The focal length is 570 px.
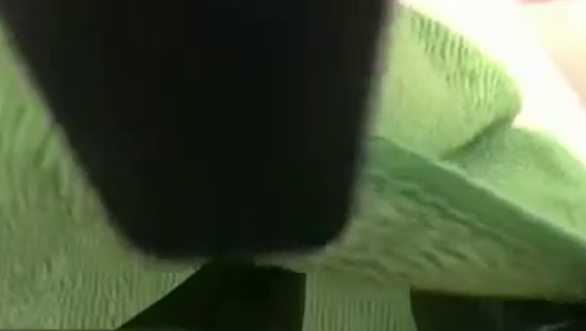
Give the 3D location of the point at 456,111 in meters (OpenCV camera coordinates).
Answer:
(0.034, -0.011, 0.116)

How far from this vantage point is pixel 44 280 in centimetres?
13.4

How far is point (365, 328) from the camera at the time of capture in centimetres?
13.4

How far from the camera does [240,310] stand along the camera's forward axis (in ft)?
0.209

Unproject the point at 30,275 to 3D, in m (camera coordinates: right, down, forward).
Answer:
(-0.060, 0.025, 0.135)

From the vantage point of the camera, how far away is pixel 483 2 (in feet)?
0.724

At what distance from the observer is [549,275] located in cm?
7.0

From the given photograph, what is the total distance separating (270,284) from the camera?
0.230 feet

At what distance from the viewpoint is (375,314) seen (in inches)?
5.34

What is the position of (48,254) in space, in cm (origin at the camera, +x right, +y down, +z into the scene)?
(-5.7, 2.0, 13.5)

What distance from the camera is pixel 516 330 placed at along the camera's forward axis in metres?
0.062

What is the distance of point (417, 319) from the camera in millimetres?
97
